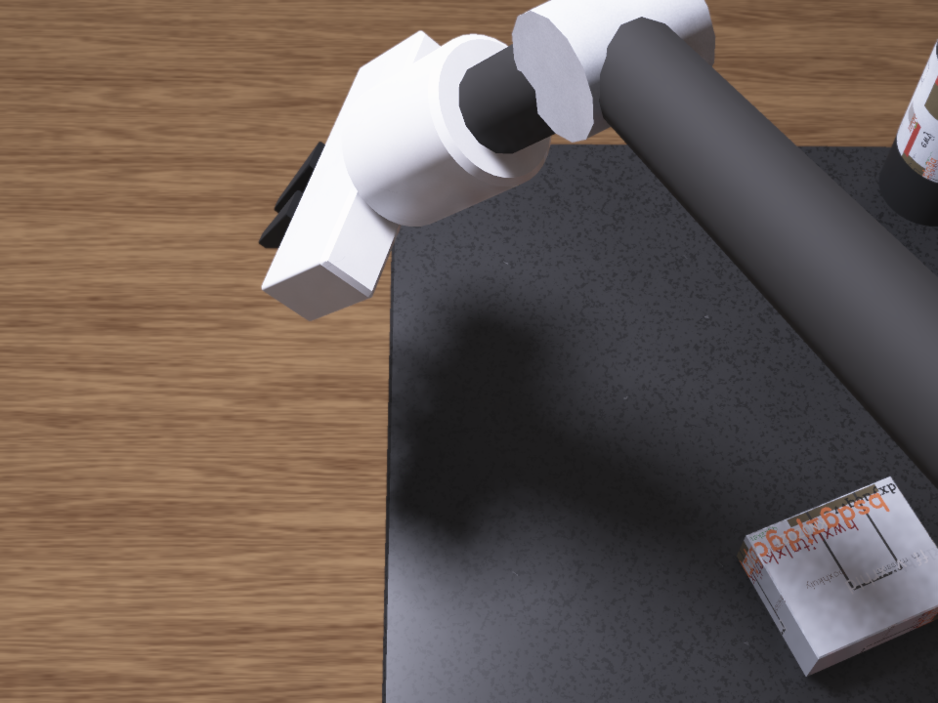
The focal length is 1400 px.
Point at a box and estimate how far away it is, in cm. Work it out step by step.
Pixel: (845, 574)
Edges: (817, 507), (878, 644)
Size in pixels = √((878 − 817)² + (644 − 507)²) = 150 px
Real size ≈ 7.4 cm
Distance = focal length × real size ÷ size in pixels = 1400 × 7.4 ÷ 150 = 69.1 cm
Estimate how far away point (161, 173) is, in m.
2.045
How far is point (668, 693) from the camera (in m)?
0.697
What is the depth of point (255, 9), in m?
2.225
